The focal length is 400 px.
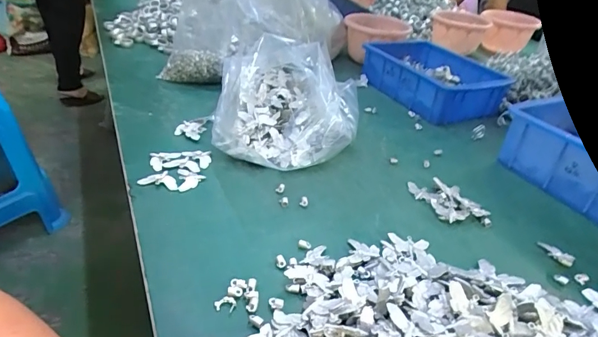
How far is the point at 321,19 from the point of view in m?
0.845

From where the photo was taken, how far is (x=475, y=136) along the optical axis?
65.5 cm

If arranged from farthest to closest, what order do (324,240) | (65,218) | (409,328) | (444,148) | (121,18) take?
(65,218) → (121,18) → (444,148) → (324,240) → (409,328)

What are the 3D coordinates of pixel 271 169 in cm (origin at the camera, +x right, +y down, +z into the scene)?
(-3.4, 0.2, 49.5)

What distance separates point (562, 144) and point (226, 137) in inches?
16.82

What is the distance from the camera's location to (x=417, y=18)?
1.168 meters

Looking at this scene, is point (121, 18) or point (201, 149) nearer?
point (201, 149)

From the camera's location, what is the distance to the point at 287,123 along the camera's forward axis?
535 mm

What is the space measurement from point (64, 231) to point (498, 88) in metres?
1.338

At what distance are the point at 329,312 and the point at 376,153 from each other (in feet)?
1.027

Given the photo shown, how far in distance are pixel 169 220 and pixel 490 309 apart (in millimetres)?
304

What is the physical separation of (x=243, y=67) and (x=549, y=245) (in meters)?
0.444

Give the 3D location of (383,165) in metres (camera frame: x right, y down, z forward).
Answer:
(0.117, -0.004, 0.554)

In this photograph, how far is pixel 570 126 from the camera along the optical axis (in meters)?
0.641

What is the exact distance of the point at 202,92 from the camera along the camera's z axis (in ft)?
2.270

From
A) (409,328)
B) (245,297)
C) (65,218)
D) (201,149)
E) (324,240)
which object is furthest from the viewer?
(65,218)

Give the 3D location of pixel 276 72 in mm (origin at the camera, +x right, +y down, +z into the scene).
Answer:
(-36, -150, 630)

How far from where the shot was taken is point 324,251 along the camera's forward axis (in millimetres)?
392

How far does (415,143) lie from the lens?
24.38 inches

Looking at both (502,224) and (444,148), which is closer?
(502,224)

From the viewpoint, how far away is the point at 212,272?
13.96 inches

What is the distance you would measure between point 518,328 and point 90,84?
230.4 centimetres
